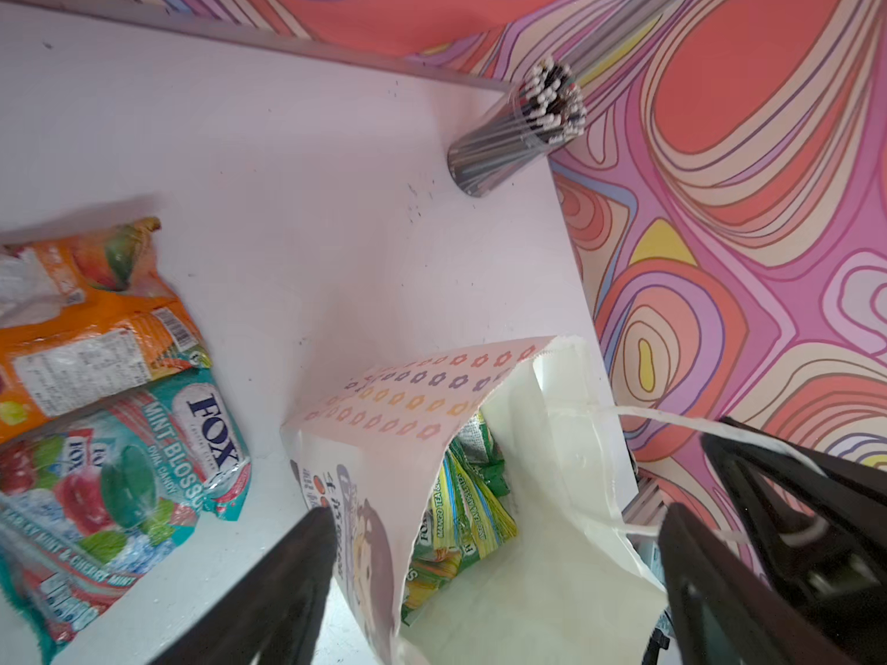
### Looking at a transparency of this image from the side where it reads correctly, is the white paper carrier bag at (x=598, y=603) to the right or left?
right

### If the white paper carrier bag at (x=598, y=603) gets towed away from the middle of the image, which side goes first, left or right?
right

